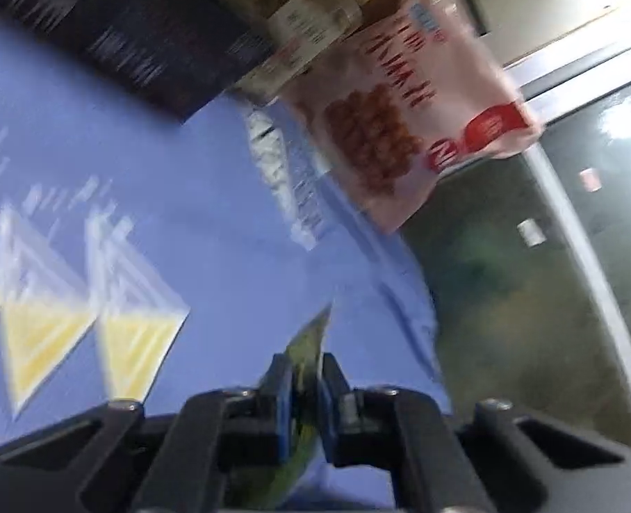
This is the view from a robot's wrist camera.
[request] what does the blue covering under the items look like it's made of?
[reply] it looks like it's made of fabric.
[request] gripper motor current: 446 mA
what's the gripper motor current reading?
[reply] the gripper motor current is 446 mA.
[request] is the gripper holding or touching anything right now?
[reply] yes, there's a greenish, pointed thing between its jaws.
[request] the depth at point 276,456?
[reply] Around 0.090 m
[request] For this image, determine the depth of point 566,115.
[reply] Around 0.684 m
[request] Does the pink snack bag @ 409,95 sit beyond the 0.3 m mark from the camera?
[reply] Yes
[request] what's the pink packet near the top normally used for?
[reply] holding snack food
